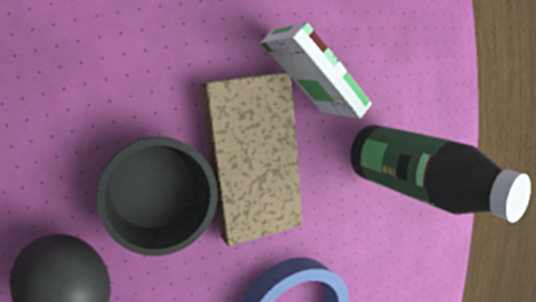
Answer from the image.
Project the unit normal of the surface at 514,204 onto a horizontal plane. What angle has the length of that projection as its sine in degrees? 1°.
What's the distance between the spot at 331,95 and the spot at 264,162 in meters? 0.07 meters.
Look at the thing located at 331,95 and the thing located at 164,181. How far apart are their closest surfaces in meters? 0.09 meters.
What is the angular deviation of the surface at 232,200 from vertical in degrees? 90°.
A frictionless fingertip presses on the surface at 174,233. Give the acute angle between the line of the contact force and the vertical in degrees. 81°.
